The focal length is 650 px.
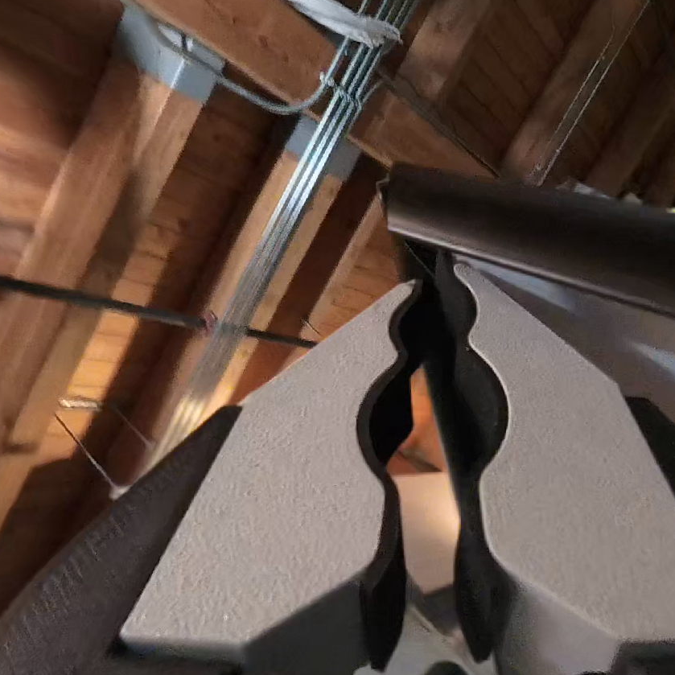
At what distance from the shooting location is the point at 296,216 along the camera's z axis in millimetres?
2454

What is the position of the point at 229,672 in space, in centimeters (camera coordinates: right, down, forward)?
(-0.9, 3.2, 6.3)

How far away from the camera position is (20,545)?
3300mm

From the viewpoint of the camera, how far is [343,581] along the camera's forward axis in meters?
0.070

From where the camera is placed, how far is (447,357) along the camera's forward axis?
126 millimetres

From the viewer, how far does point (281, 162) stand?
290.5cm

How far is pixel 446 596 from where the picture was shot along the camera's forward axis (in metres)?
3.590

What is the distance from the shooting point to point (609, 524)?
0.235 feet

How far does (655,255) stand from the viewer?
87mm

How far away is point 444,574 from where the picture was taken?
3.671 m
